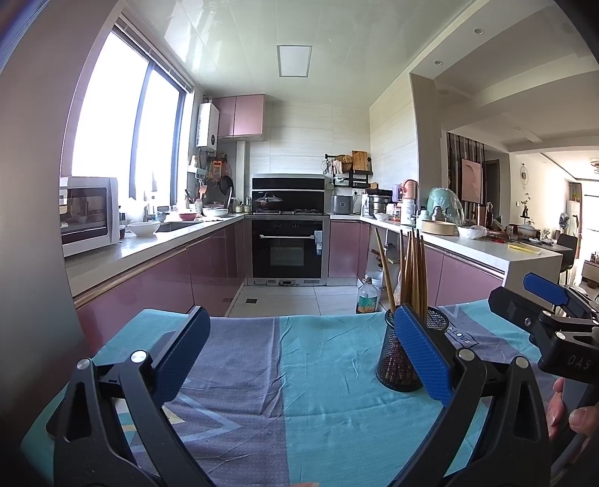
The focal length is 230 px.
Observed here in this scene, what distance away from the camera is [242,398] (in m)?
0.22

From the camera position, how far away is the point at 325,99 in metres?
2.46

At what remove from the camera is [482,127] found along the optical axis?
2.33 metres

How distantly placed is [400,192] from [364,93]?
4.367 feet

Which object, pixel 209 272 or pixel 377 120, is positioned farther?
pixel 377 120

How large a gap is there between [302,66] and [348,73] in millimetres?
468

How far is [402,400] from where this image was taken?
0.704ft

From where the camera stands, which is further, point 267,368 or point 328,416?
point 267,368

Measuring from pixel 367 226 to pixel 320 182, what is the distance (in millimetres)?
849

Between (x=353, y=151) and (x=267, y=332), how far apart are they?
2.80 meters

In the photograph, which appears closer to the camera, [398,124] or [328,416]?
[328,416]

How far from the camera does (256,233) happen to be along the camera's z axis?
2347 millimetres

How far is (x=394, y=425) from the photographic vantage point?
17.6 centimetres

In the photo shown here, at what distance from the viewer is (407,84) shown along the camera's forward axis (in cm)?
156.4

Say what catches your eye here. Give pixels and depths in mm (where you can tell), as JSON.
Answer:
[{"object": "holder", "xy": [403, 352]}, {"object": "black built-in oven", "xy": [287, 245], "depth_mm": 2393}]

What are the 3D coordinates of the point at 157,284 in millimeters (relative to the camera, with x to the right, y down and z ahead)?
(-499, 151, 685)

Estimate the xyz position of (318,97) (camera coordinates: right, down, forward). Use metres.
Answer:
(0.222, -1.759, 2.422)

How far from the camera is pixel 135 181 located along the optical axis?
132.5 cm
